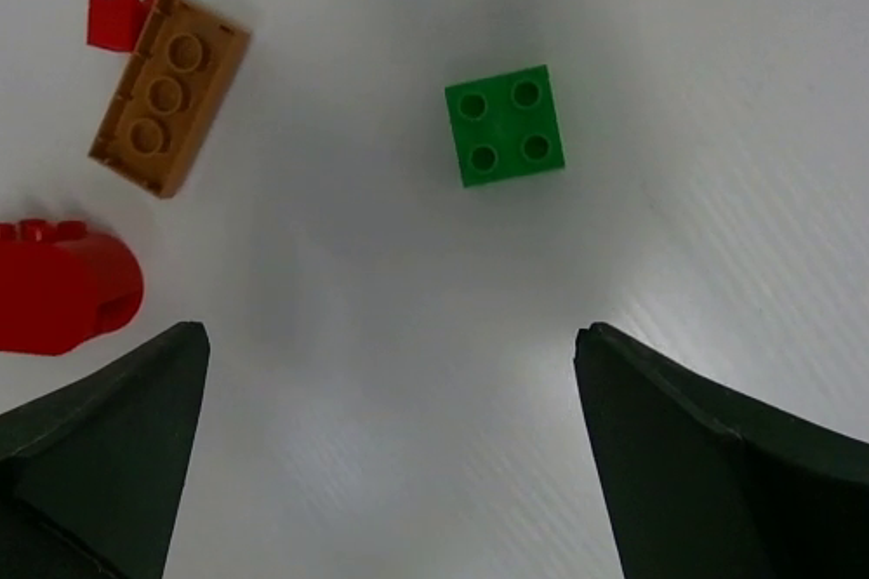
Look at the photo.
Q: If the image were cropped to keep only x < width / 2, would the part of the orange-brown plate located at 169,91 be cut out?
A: no
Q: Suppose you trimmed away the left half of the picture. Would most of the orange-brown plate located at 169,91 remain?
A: no
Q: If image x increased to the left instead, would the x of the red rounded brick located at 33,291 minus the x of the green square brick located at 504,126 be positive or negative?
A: positive
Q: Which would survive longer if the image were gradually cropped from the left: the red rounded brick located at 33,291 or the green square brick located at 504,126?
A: the green square brick
